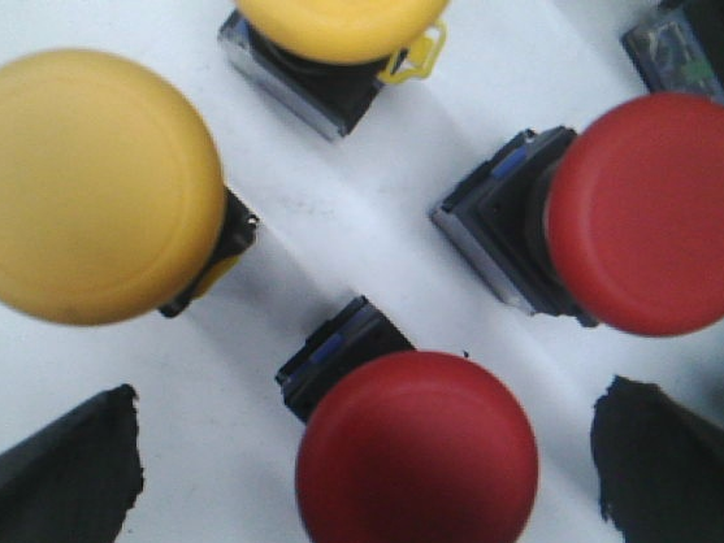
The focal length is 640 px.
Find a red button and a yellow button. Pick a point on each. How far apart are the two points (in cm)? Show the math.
Red button: pixel (664, 195), depth ≈ 9.8 cm
Yellow button: pixel (90, 187), depth ≈ 8.7 cm
Difference across the image ≈ 8.3 cm
Depth difference = 9.8 - 8.7 = 1.1 cm
Total distance = √(difference across the image² + depth difference²) = √(8.3² + 1.1²) = 8.4 cm
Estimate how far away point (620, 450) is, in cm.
9.9
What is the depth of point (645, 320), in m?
0.100
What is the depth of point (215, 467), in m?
0.167
